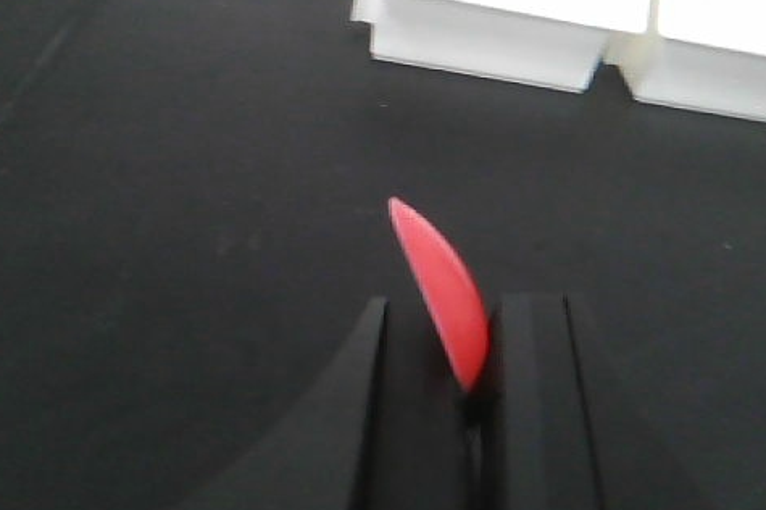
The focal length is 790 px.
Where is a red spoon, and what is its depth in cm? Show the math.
Location: (445, 281)
Edges: (415, 209), (481, 369)
Size in the image = √((481 - 415)² + (369 - 209)²) = 173 px
Actual size ≈ 2.3 cm
Distance from the camera = focal length · actual size / size in the image = 790 · 2.3 / 173 = 10.5 cm
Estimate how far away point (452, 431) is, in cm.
9.1
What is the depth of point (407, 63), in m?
0.447
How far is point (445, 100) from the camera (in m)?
0.424
